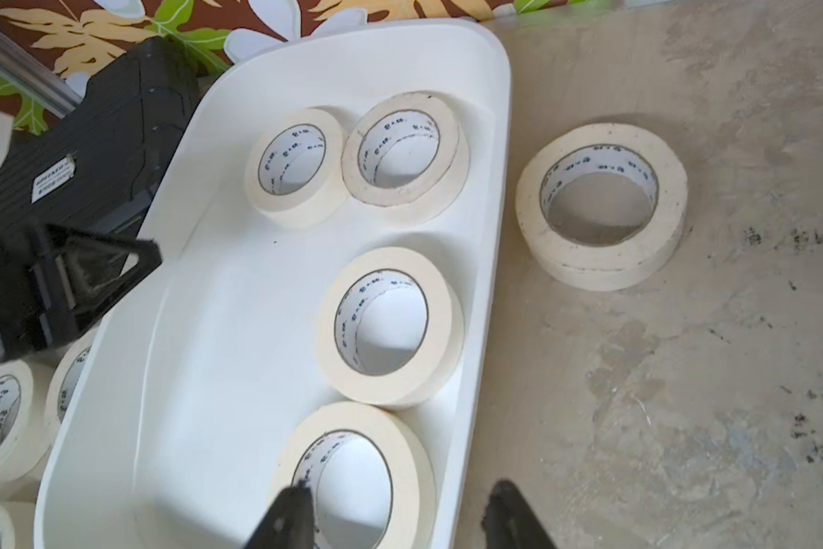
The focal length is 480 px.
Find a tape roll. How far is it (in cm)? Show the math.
Position in the image: (620, 149)
Endpoints: (601, 124), (601, 290)
Span in pixels = 290 - 124 = 166 px
Physical span ≈ 12.1 cm
Depth = focal length * physical span / span in pixels = 480 * 12.1 / 166 = 35.0 cm
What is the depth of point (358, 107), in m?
0.512
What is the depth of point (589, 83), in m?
0.434
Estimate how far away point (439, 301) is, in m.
0.359
